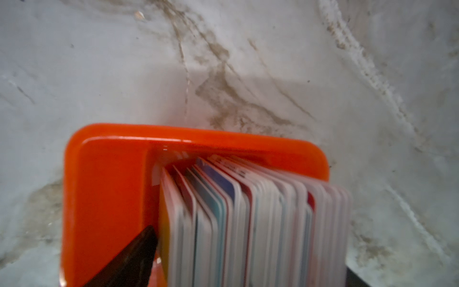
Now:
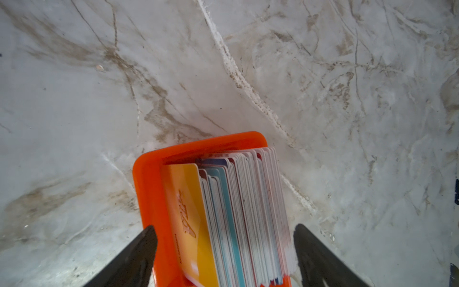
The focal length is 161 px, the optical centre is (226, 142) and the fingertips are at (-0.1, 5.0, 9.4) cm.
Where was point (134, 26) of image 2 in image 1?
out of view
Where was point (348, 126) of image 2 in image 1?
out of view
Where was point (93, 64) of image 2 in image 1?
[131, 11]
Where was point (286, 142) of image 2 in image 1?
[411, 143]
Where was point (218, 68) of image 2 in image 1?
[310, 16]
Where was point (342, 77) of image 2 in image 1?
out of view
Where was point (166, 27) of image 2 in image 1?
out of view
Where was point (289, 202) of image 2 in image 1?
[406, 241]
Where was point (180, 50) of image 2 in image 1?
out of view
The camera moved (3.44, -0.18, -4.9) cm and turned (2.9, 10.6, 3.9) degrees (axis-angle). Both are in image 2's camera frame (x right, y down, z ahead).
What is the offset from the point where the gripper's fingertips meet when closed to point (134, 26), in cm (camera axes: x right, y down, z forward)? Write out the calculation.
Match in image 1: out of view, so can't triangulate
Estimated depth: about 14.0 cm
Right of the camera: about -8.0 cm
Down from the camera: about -9.4 cm
Offset = (right, down, depth) - fingertips = (-8.0, -9.4, 14.0) - (-0.1, 5.0, 9.4) = (-7.9, -14.4, 4.6) cm
Between the fingers? no
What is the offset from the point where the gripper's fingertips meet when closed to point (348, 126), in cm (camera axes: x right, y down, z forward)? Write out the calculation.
Match in image 1: out of view, so can't triangulate
Estimated depth: about 19.3 cm
Right of the camera = (x - centre x) * depth / focal length = (348 - 226) * 19.3 / 161 = 14.6 cm
Down from the camera = (y - centre y) * depth / focal length = (126 - 142) * 19.3 / 161 = -1.9 cm
Offset = (right, down, depth) - fingertips = (14.6, -1.9, 19.3) - (-0.1, 5.0, 9.4) = (14.7, -6.9, 9.9) cm
Between the fingers? no
